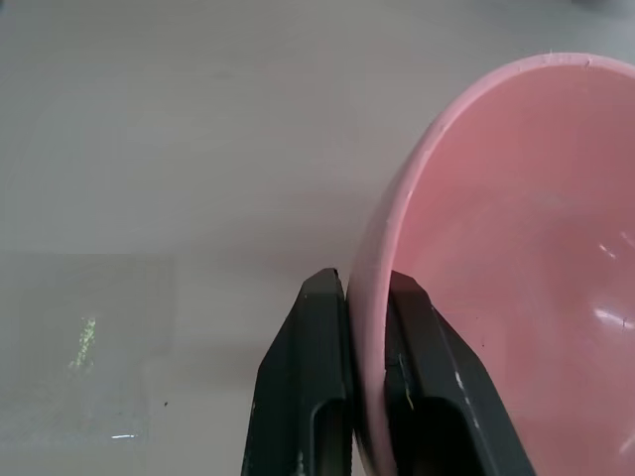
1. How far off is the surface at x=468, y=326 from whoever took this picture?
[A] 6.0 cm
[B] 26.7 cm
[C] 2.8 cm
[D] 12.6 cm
[D]
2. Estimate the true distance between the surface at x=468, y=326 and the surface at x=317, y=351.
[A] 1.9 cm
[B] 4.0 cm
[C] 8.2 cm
[C]
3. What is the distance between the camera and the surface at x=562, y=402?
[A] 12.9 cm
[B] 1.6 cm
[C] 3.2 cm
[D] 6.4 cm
[A]
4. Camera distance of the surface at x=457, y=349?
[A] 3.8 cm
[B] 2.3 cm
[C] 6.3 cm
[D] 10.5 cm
[C]
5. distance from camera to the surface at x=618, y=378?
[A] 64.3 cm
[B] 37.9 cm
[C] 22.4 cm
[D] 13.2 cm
[D]
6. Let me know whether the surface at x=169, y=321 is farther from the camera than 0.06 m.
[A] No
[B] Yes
[B]
